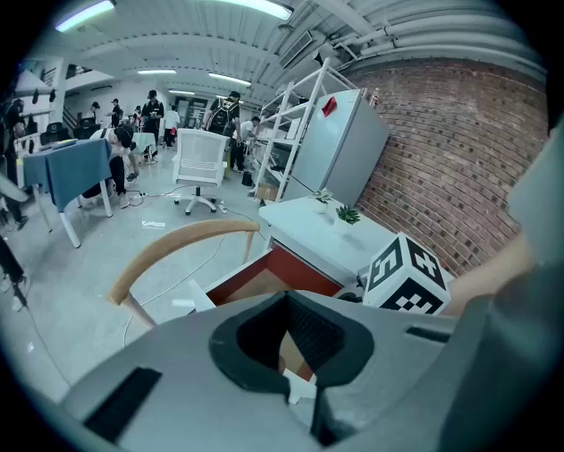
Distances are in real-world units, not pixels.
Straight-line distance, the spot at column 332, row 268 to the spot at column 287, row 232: 159 mm.
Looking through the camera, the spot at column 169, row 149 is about 3621 mm away.
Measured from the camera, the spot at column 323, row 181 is 980 mm away.
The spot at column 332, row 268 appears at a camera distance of 344 mm.
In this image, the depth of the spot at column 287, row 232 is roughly 318 mm.
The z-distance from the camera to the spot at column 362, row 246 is 364 mm.
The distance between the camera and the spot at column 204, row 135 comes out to 956 mm.
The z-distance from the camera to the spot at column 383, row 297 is 92 mm.
